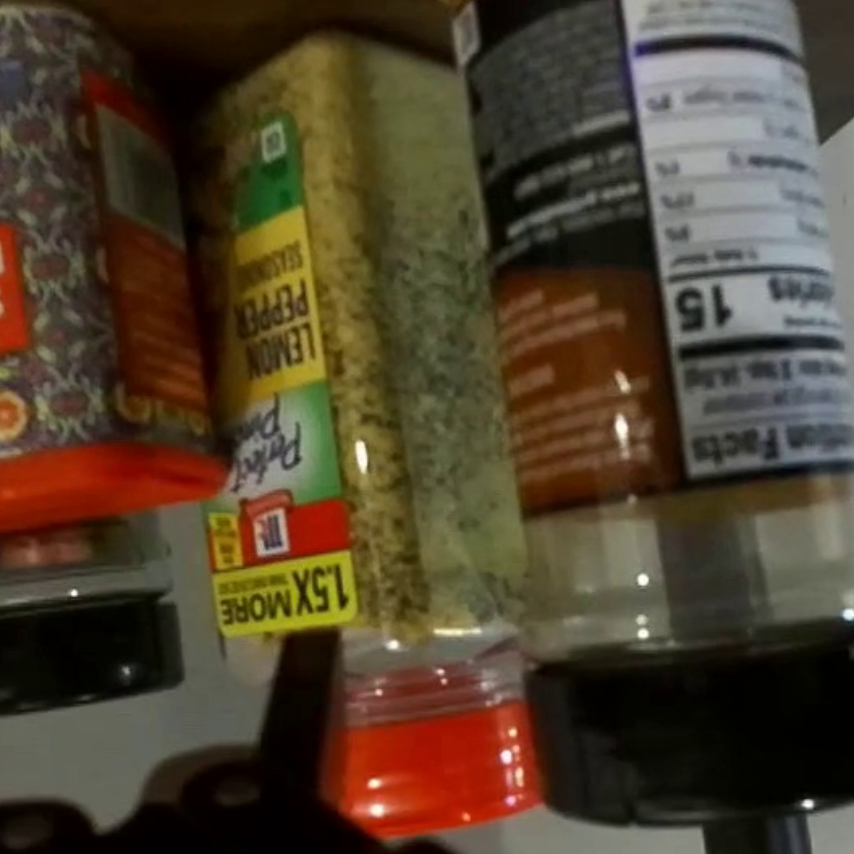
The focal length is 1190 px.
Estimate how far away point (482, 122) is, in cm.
16.5
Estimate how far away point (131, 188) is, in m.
0.204
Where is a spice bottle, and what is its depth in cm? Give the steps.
Pixel: (718, 651)
Opposite edges: (507, 411), (844, 366)
Apparent span = sqrt((844 - 507)^2 + (411 - 366)^2) = 340 px
True span: about 4.5 cm
Distance = focal length * true span / apparent span = 1190 * 4.5 / 340 = 15.8 cm
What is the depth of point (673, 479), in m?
0.149
